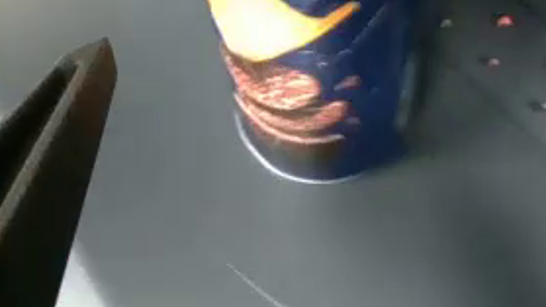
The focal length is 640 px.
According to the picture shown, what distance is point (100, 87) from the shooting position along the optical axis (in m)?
0.117

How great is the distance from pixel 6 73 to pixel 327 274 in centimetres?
16.1

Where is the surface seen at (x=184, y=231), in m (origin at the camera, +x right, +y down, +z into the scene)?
(-0.031, 0.028, 0.240)

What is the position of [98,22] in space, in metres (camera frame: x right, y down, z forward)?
(-0.077, -0.058, 0.284)

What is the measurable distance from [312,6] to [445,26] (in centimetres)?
10.3

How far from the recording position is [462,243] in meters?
0.221

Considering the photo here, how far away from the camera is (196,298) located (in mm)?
232

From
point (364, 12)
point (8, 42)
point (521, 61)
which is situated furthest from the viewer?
point (8, 42)

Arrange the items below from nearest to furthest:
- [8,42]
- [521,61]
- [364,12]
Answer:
[364,12], [521,61], [8,42]

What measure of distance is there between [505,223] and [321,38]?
107mm

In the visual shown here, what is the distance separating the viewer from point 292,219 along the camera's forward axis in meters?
0.235

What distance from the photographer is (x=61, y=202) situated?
0.101m

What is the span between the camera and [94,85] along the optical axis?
0.113 m

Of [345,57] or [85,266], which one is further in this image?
[85,266]

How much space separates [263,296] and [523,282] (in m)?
0.088

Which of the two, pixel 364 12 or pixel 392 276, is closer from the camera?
pixel 364 12

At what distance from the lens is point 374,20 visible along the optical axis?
15.6 centimetres

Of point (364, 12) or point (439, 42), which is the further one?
point (439, 42)

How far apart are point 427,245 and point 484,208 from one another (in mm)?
24

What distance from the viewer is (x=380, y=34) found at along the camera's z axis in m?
0.163

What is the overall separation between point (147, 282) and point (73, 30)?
0.119 meters

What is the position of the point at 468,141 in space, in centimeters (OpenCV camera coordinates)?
(7.3, -0.4, 23.5)

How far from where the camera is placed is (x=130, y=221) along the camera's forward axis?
0.246 metres
